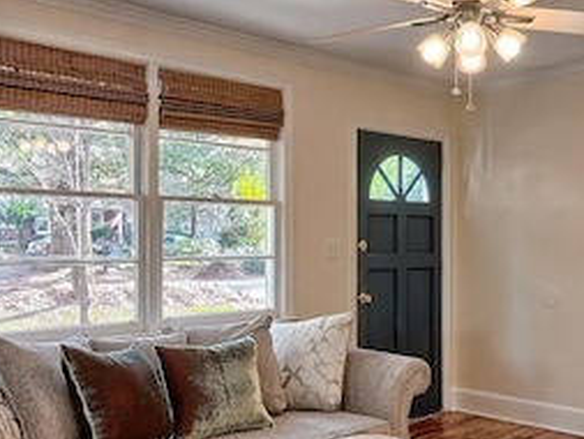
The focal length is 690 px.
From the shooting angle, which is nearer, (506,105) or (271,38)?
(271,38)

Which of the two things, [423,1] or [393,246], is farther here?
[393,246]

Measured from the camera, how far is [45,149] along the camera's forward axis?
3416 millimetres

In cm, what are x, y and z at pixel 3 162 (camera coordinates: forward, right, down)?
(330, -126, -24)

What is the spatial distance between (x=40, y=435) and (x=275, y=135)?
218 cm

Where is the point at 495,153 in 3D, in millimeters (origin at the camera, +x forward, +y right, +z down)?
(4908, 1509, -482)

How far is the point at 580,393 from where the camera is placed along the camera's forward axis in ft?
14.1

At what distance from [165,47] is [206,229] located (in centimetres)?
99

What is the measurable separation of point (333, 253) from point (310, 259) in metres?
0.20

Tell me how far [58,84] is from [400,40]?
6.02 ft

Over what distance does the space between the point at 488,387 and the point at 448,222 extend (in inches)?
49.4

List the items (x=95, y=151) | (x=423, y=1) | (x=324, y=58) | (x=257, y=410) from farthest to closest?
(x=324, y=58), (x=95, y=151), (x=257, y=410), (x=423, y=1)

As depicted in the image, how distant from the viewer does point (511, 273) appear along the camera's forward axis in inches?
188

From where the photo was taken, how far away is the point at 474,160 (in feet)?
16.6

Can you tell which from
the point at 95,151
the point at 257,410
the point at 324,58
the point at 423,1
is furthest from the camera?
the point at 324,58

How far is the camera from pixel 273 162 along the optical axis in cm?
421

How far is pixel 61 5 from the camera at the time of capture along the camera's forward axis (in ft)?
11.2

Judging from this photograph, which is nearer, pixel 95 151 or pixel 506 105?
pixel 95 151

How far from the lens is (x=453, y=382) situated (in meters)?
5.04

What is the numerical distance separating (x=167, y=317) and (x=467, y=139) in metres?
2.68

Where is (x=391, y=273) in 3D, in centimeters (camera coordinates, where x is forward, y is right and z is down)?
(475, 72, 38)

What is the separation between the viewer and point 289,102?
4216mm

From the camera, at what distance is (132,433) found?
8.69 ft
